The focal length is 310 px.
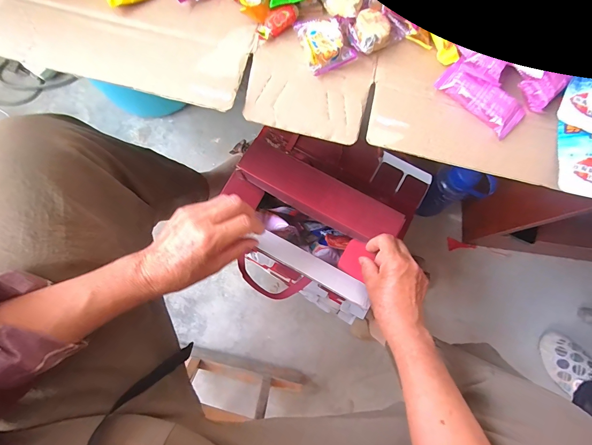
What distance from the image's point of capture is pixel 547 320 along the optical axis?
768mm

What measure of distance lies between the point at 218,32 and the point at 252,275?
21.08 inches

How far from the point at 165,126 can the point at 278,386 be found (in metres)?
0.72

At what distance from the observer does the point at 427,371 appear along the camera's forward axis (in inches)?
12.36

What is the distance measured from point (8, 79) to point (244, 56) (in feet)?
3.00

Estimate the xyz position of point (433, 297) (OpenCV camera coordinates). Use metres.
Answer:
(0.339, 0.186, 0.761)

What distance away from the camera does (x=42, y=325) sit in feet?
0.87

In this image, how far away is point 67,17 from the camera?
0.34 m

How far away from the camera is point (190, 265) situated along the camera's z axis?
31.9 cm

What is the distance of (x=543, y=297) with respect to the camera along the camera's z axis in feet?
2.60

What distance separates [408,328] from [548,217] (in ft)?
1.40

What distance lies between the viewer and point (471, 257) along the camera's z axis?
80.3 centimetres

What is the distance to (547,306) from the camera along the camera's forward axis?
30.81 inches

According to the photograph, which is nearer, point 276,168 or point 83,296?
point 83,296

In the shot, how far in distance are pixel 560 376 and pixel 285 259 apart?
768 mm

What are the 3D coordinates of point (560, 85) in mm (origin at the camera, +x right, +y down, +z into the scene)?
(284, -147, 331)

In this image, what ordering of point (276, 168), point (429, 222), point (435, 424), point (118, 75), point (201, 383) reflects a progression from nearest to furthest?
point (435, 424), point (118, 75), point (276, 168), point (201, 383), point (429, 222)

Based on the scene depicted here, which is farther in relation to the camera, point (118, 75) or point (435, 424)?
point (118, 75)

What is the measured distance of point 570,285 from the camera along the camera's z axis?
80.5 cm

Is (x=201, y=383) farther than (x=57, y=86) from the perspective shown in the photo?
No

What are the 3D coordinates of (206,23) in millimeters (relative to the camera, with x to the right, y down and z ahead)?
(-102, -227, 352)

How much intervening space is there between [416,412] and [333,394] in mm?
456

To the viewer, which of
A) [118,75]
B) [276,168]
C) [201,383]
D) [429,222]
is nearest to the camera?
[118,75]
